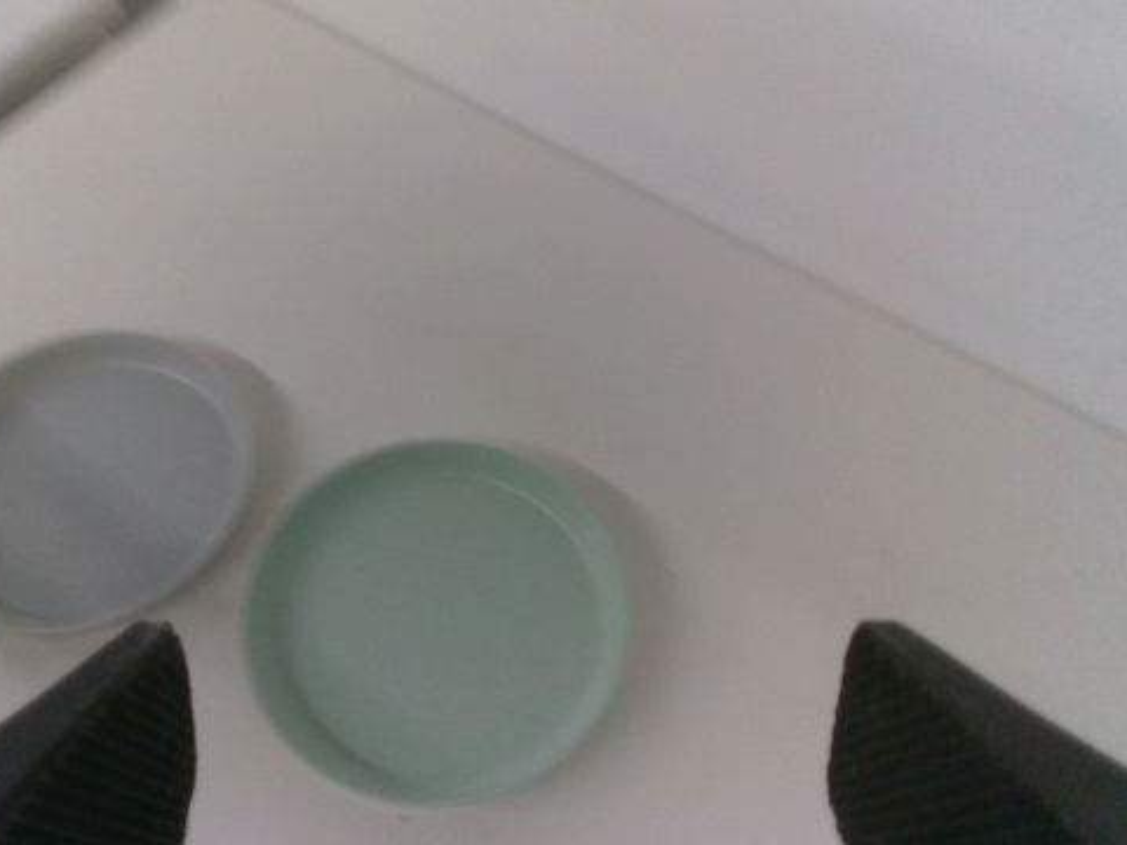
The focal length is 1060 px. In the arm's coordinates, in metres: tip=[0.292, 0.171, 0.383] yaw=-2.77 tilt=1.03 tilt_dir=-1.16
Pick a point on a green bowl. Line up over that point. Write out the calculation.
Green bowl: pixel (440, 616)
Going straight down, the gripper lands: below the image
Error right in the image ≈ -0.037 m
Error up in the image ≈ 0.206 m
Image right, in the arm's axes = (cos(yaw), sin(yaw)) = (cos(-2.77), sin(-2.77)) = (-0.932, -0.363)
Image up, in the arm's axes = (-sin(yaw), cos(yaw)) = (0.363, -0.932)
Move = error right × image right + error up × image up = -0.037 × (-0.932, -0.363) + 0.206 × (0.363, -0.932) = (0.109, -0.179) m
New position = tip + move = (0.292, 0.171) + (0.109, -0.179) = (0.401, -0.008) m
Length of the move = √(0.109² + (-0.179)²) = 0.210 m
Lined up already (within 0.02 m)? 0.210 ≥ 0.02, so no
